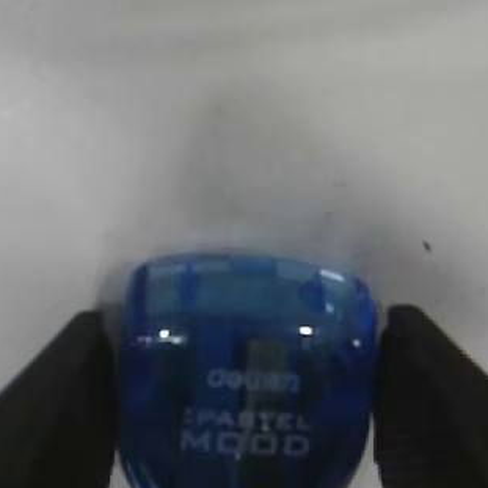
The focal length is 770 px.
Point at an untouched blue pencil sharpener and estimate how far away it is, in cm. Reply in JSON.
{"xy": [248, 360], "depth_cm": 10.6}
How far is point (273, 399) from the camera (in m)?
0.11
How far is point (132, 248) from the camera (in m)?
0.12
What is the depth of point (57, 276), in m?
0.12
